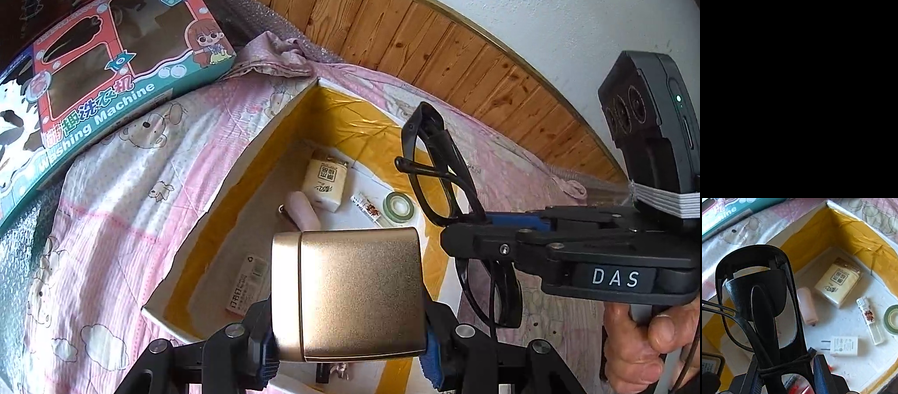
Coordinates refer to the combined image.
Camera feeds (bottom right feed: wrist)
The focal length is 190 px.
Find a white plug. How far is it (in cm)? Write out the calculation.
Pixel: (842, 346)
Endpoints: (839, 336), (839, 356)
Apparent span = 356 − 336 = 20 px
True span ≈ 3.0 cm
Distance from the camera = focal length × true span / apparent span = 190 × 3.0 / 20 = 28.5 cm
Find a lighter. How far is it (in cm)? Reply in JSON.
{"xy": [870, 320], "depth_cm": 28.0}
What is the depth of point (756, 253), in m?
0.110
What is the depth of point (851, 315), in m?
0.302
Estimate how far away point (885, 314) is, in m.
0.276
